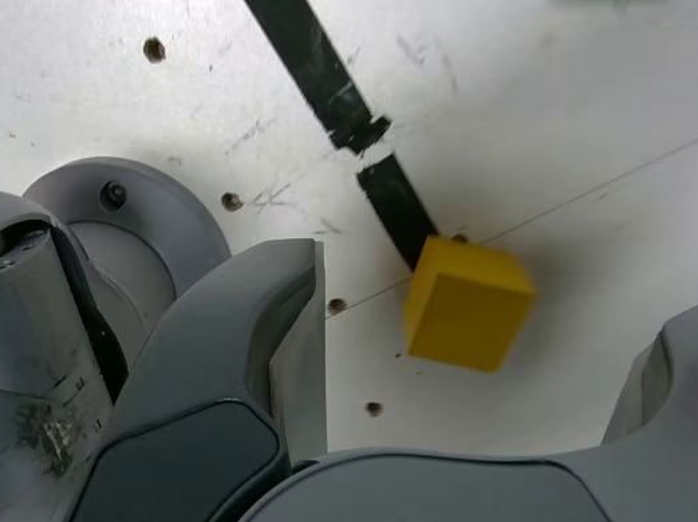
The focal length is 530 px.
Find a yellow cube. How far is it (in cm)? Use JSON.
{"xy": [472, 293], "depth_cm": 20.4}
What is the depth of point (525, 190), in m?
0.22
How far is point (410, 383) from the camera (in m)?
0.28
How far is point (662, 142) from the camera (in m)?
0.21
